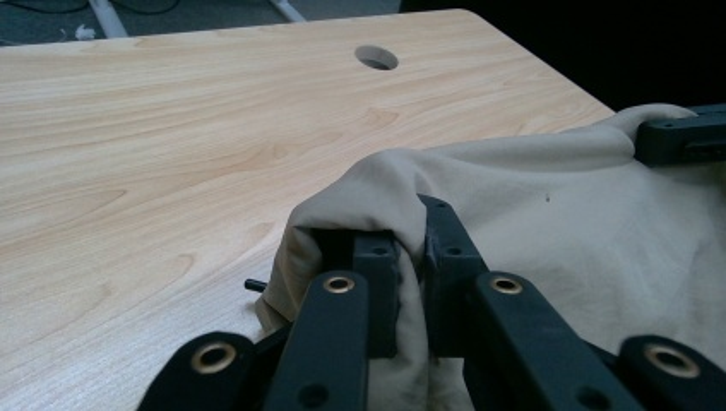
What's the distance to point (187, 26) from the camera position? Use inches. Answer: approximately 59.7 inches
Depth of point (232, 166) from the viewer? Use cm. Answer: approximately 26.3 centimeters
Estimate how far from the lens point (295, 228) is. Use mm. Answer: approximately 94 millimeters
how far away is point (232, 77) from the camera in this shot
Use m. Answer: approximately 0.327 meters
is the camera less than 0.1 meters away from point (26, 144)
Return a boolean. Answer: false
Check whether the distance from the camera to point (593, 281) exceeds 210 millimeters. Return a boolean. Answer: false
